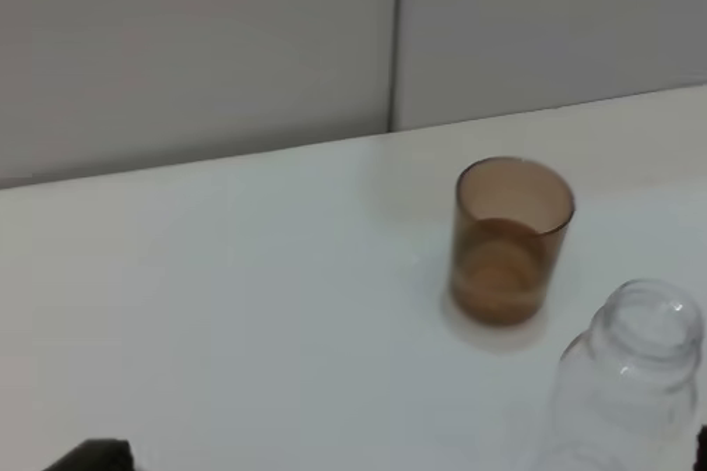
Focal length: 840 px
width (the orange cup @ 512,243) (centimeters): 6.0
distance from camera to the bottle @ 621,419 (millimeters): 353
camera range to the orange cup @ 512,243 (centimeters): 45.9
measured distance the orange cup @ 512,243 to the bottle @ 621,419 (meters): 0.132
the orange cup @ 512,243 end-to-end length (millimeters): 100
